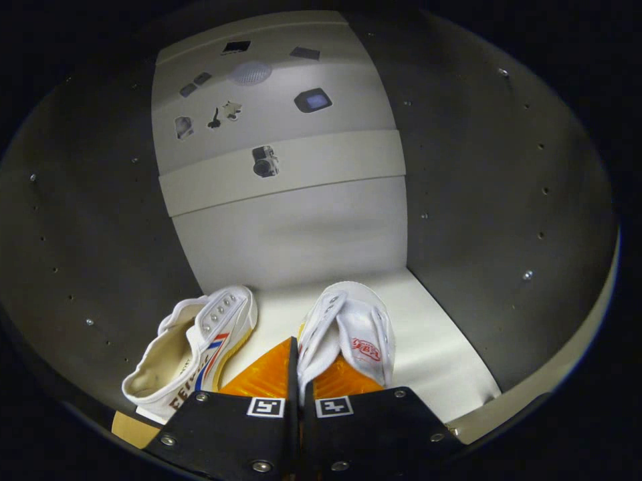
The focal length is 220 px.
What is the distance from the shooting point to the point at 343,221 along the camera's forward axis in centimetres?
28.8

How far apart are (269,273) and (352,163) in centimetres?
20.9

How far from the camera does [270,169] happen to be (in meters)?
0.256

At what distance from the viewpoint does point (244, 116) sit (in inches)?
9.16

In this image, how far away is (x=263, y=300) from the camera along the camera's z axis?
0.957 feet

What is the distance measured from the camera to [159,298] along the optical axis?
0.698 ft

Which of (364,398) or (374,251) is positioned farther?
(374,251)

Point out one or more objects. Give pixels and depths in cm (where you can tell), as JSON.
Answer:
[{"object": "pale horizontal band", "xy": [283, 174]}, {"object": "shoe cabinet", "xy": [463, 200], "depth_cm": 15.9}]

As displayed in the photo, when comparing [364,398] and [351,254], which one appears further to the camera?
[351,254]

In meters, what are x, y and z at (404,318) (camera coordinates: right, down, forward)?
(0.093, 0.095, 0.213)

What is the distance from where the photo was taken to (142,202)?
0.681ft

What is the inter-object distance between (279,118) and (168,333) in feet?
0.984

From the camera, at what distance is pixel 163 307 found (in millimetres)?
214

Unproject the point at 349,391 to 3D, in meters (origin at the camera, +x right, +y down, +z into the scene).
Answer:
(0.015, 0.077, 0.075)

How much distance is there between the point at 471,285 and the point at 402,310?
0.091 meters

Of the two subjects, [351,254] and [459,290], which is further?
[351,254]

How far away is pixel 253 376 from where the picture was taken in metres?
0.085

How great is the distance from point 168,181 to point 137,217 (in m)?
0.082
